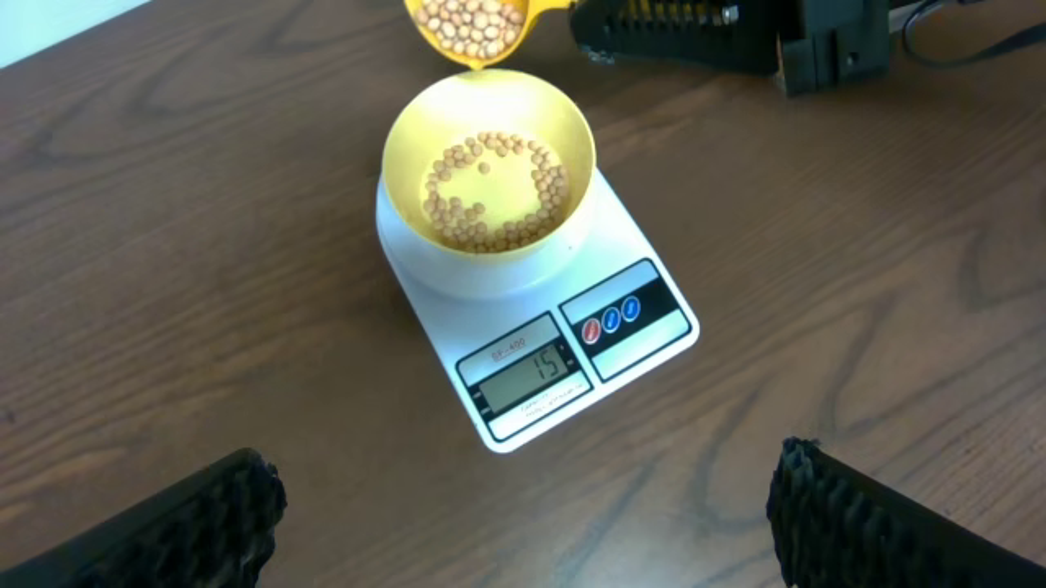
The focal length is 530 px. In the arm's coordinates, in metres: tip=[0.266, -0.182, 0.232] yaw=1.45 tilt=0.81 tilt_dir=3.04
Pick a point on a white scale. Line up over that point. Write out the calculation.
White scale: pixel (543, 343)
Going straight down, the gripper lands at: (533, 485)
Error right in the picture ~ 0.006 m
Error up in the picture ~ 0.082 m
Picture right, in the arm's axes = (cos(yaw), sin(yaw)) = (cos(1.45), sin(1.45)) = (0.121, 0.993)
Picture up, in the arm's axes = (-sin(yaw), cos(yaw)) = (-0.993, 0.121)
Move = error right * picture right + error up * picture up = 0.006 * (0.121, 0.993) + 0.082 * (-0.993, 0.121) = (-0.081, 0.016) m
Goal = tip + move = (0.266, -0.182) + (-0.081, 0.016) = (0.185, -0.166) m
Distance to move = sqrt((-0.081)**2 + 0.016**2) = 0.083 m
Lined up already (within 0.02 m)? 0.083 >= 0.02, so no
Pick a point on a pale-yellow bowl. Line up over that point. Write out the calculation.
Pale-yellow bowl: pixel (492, 98)
Going straight down, the gripper lands at: (533, 485)
Error right in the picture ~ -0.025 m
Error up in the picture ~ 0.226 m
Picture right, in the arm's axes = (cos(yaw), sin(yaw)) = (cos(1.45), sin(1.45)) = (0.121, 0.993)
Picture up, in the arm's axes = (-sin(yaw), cos(yaw)) = (-0.993, 0.121)
Move = error right * picture right + error up * picture up = -0.025 * (0.121, 0.993) + 0.226 * (-0.993, 0.121) = (-0.227, 0.003) m
Goal = tip + move = (0.266, -0.182) + (-0.227, 0.003) = (0.039, -0.179) m
Distance to move = sqrt((-0.227)**2 + 0.003**2) = 0.227 m
Lined up already (within 0.02 m)? 0.227 >= 0.02, so no
